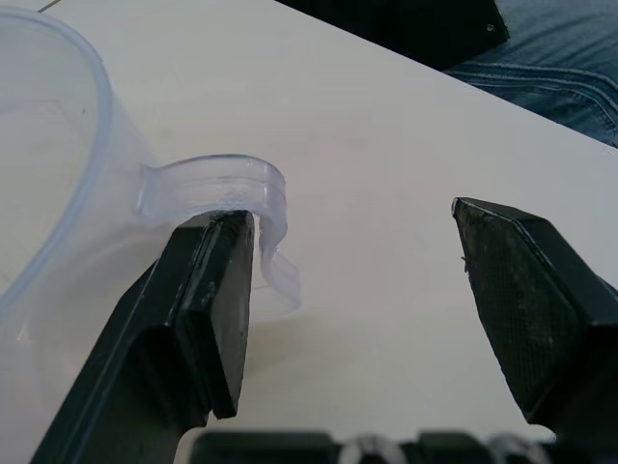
(1) Tell me the distance from the viewpoint to the point at (158, 262). A rough figure will do.
Solution: Approximately 0.07 meters.
(2) What is the distance between the camera and the point at (505, 219)? A rough figure will do.
Solution: Estimated at 0.08 meters.
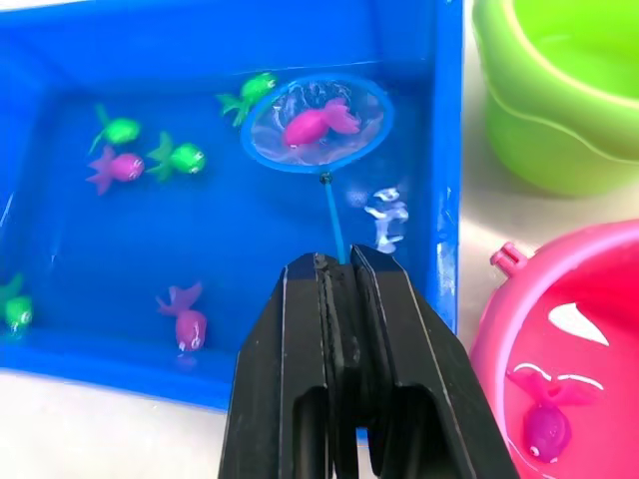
(3) Tell me the distance from the viewpoint to the point at (243, 353). A rough figure will do.
Solution: Approximately 0.06 meters.
(4) What is the distance between the camera and the point at (382, 406)? A rough figure will do.
Solution: Estimated at 0.06 meters.
